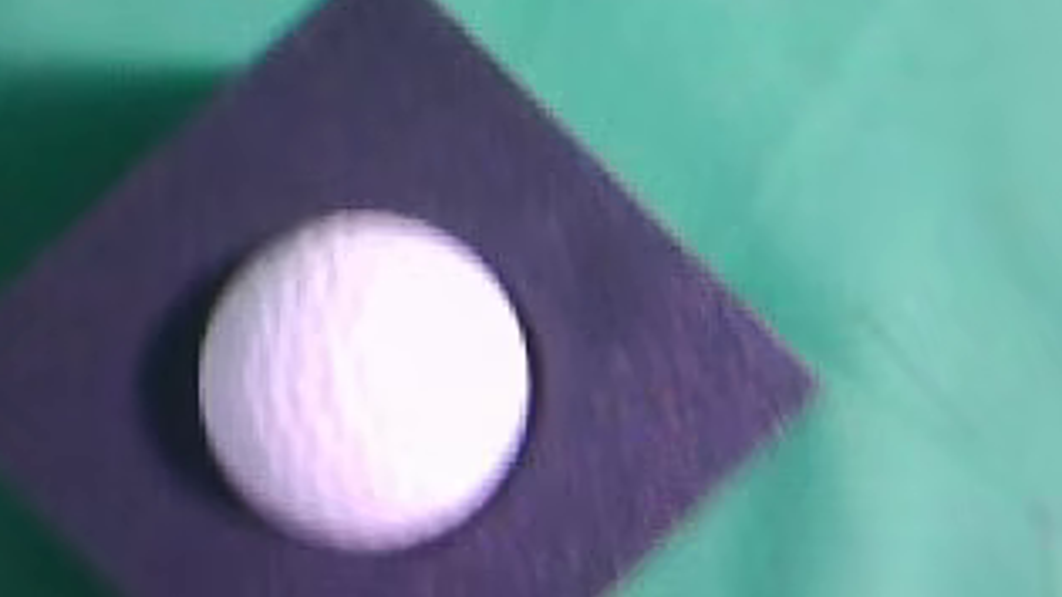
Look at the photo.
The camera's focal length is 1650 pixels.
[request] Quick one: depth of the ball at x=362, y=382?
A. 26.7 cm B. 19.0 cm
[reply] B. 19.0 cm
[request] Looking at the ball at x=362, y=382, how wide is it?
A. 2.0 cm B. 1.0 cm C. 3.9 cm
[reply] C. 3.9 cm
